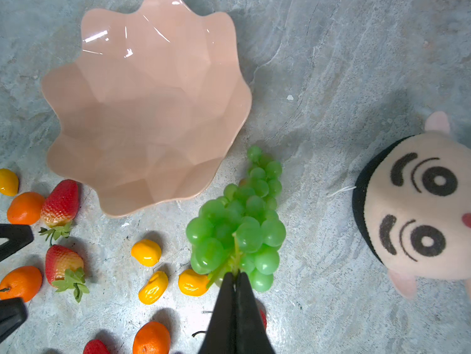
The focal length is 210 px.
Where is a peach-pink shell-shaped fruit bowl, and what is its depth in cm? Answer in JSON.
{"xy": [149, 101], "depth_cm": 30.5}
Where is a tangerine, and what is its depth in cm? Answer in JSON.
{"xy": [21, 282], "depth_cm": 27.0}
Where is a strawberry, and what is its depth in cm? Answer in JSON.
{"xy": [65, 276], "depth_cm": 25.6}
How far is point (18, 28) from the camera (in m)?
0.357
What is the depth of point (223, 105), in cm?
27.1
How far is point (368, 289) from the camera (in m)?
0.241
